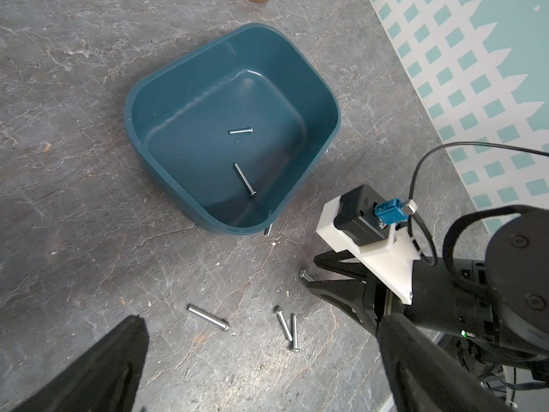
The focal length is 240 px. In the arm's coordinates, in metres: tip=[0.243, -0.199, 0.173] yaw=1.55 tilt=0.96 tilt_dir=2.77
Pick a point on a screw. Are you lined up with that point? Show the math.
Screw: pixel (279, 310)
Going straight down, the gripper lands at: (184, 315)
Offset right in the picture ≈ 0.099 m
Offset up in the picture ≈ 0.003 m
Picture right, in the arm's axes = (cos(yaw), sin(yaw)) = (cos(1.55), sin(1.55)) = (0.021, 1.000)
Picture up, in the arm's axes = (-sin(yaw), cos(yaw)) = (-1.000, 0.021)
Move = offset right · picture right + offset up · picture up = 0.099 · (0.021, 1.000) + 0.003 · (-1.000, 0.021) = (-0.001, 0.099) m
Target = tip + move = (0.243, -0.199) + (-0.001, 0.099) = (0.242, -0.100) m
Distance to move = √((-0.001)² + 0.099²) = 0.099 m
Lined up (within 0.02 m)? 0.099 ≥ 0.02, so no
